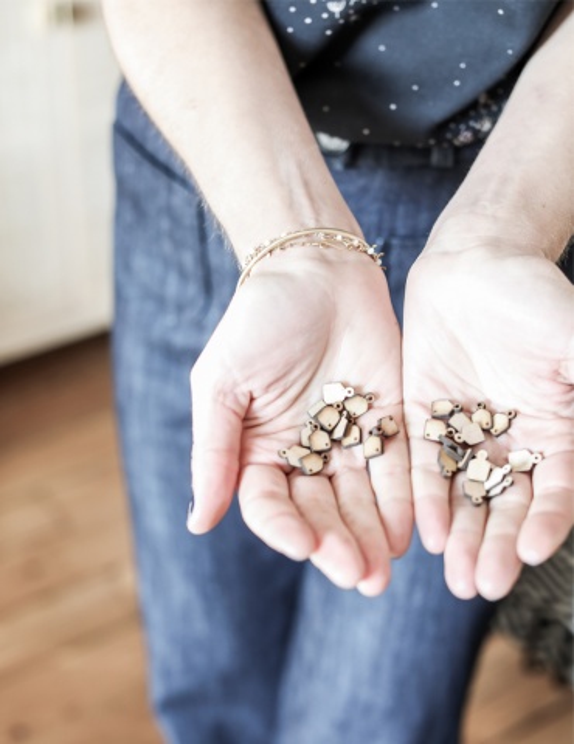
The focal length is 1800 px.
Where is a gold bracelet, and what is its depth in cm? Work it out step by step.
Location: (309, 241)
Edges: (245, 256), (376, 245)
Span in pixels = sqrt((376 - 245)**2 + (256 - 245)**2) = 131 px
Actual span ~ 6.0 cm
Depth = focal length * actual span / span in pixels = 1800 * 6.0 / 131 = 82.4 cm
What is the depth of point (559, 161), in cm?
82.4
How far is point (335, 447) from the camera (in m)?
0.82
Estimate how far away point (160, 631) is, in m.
1.09
